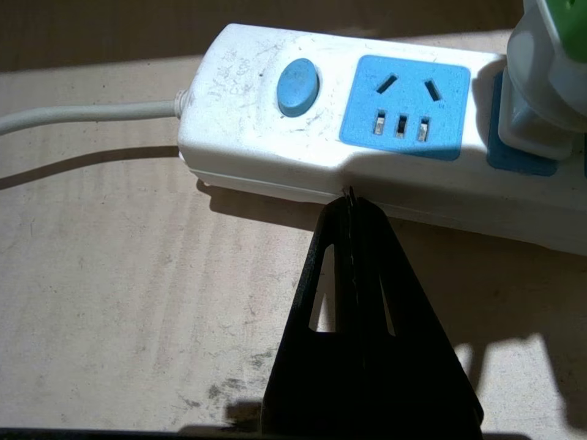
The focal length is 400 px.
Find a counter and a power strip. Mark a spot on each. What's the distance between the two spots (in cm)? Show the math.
Counter: at (76, 275), depth: about 15.3 cm
Power strip: at (351, 122), depth: about 11.9 cm
Gap across the image: about 11.4 cm
Depth gap = 15.3 - 11.9 = 3.4 cm
Straight-line distance = sqrt(gap across the image^2 + depth gap^2) = sqrt(11.4^2 + 3.4^2) = 11.9 cm
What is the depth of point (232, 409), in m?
0.131
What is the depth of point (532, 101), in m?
0.089
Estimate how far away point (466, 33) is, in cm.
19.5
